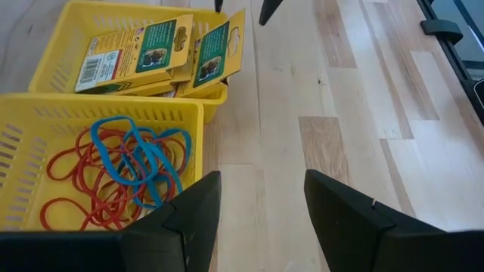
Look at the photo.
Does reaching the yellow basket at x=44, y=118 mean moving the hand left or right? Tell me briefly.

Confirmed: left.

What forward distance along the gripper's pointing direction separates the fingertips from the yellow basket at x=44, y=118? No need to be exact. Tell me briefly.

That'd be 0.10 m.

